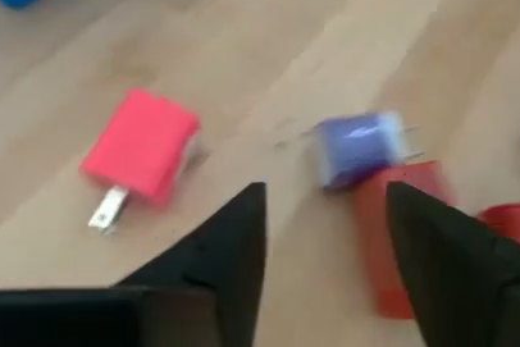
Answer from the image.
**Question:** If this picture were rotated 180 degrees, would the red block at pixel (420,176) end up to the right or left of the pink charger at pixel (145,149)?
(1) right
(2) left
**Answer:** 2

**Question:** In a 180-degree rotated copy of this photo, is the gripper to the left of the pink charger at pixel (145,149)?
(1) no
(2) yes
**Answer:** 2

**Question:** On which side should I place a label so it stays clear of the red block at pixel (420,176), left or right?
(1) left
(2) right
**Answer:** 1

